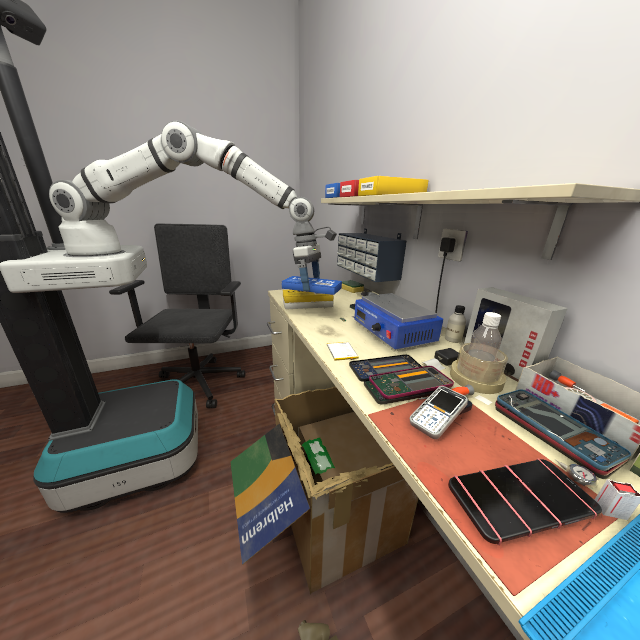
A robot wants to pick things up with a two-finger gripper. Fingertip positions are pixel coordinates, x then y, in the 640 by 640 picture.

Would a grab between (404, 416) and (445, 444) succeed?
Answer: No

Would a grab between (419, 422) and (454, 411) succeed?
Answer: No

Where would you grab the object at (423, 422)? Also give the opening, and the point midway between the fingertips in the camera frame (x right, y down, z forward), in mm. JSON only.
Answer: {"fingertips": [[418, 404], [459, 429]], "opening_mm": 75, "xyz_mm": [205, 167, 468]}

